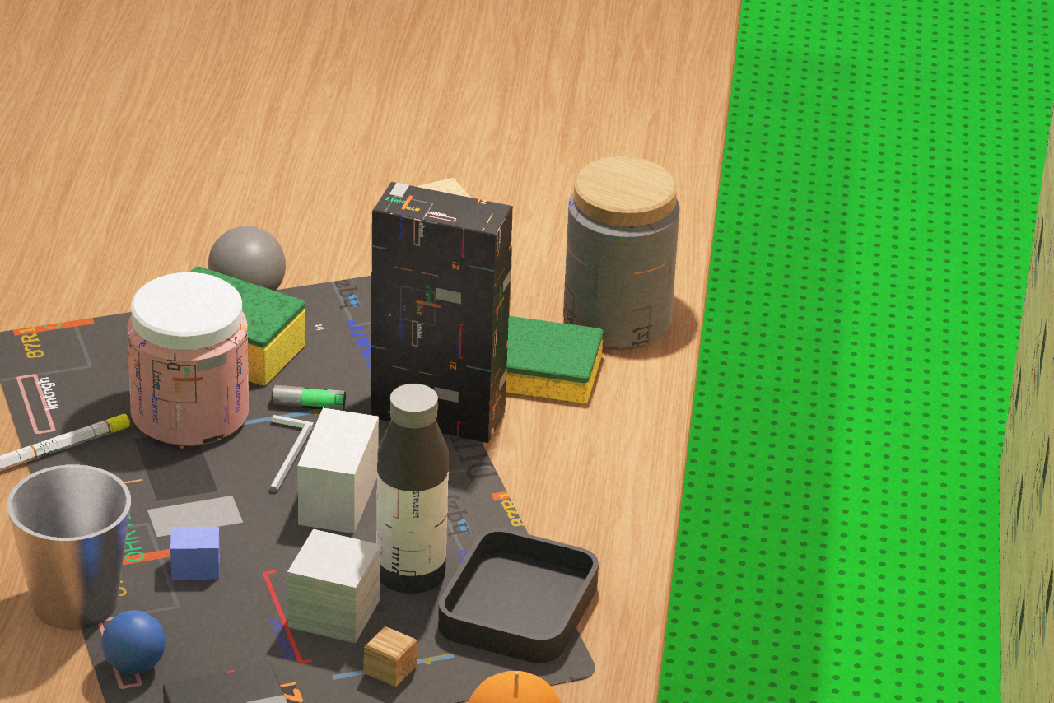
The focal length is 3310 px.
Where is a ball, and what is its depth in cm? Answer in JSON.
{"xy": [133, 642], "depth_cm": 206.3}
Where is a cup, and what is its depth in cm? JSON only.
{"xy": [71, 542], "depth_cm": 206.5}
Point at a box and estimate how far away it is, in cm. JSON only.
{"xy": [441, 304], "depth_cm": 224.1}
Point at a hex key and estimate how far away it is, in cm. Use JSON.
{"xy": [295, 449], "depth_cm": 227.5}
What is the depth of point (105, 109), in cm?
263.9
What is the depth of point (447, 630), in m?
2.12
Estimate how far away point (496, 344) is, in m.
2.26
